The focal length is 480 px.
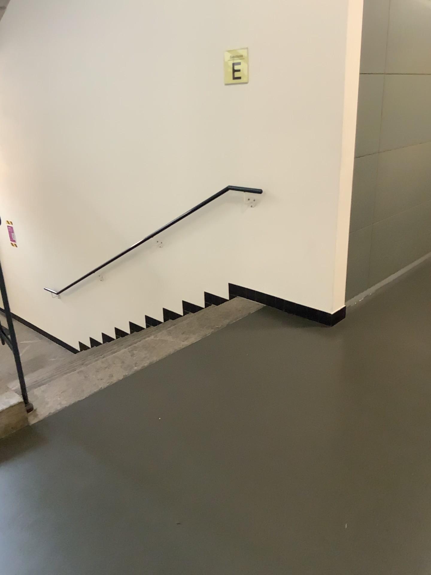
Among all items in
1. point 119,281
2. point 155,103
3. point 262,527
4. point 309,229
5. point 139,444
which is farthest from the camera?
point 119,281

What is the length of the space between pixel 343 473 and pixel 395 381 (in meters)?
0.80

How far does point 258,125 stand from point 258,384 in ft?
5.73

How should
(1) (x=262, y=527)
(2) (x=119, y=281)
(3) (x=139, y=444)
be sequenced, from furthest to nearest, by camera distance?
(2) (x=119, y=281) → (3) (x=139, y=444) → (1) (x=262, y=527)

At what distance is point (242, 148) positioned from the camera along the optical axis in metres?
3.42

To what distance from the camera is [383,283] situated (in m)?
3.92

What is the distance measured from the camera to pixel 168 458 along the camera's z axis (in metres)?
2.11

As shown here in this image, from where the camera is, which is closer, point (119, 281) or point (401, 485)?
point (401, 485)

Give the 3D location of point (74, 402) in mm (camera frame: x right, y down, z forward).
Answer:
(-748, 643, 2537)

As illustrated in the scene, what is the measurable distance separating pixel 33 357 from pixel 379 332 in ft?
7.15

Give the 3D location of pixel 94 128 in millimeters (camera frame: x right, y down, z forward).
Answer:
(-1157, -1472, 4582)

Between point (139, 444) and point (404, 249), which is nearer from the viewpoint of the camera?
point (139, 444)

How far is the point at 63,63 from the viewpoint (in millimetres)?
4637

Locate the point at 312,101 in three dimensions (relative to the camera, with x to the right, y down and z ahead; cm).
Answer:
(60, -111, 293)

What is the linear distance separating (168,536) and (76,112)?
4136 millimetres

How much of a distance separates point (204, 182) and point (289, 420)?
6.99ft

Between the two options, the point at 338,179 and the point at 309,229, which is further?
the point at 309,229

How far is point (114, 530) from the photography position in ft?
5.79

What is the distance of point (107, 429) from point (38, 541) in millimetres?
637

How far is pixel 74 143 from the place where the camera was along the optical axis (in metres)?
4.88

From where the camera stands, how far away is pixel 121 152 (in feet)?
14.5

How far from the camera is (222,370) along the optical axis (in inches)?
110

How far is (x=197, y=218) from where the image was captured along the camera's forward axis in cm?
398
